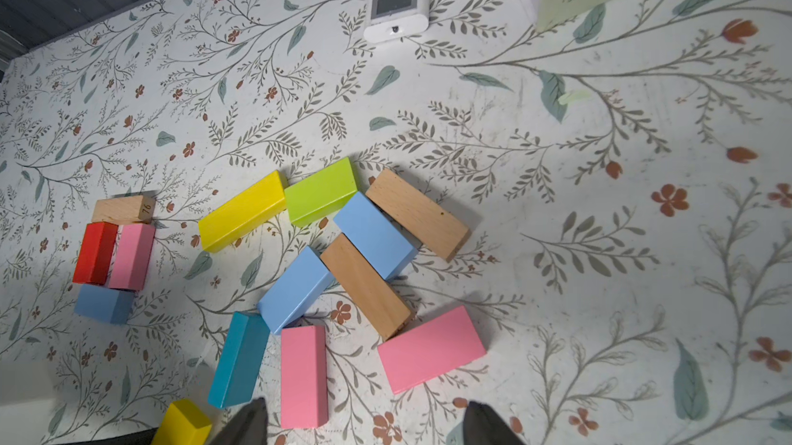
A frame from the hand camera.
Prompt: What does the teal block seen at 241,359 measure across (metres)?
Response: 0.030

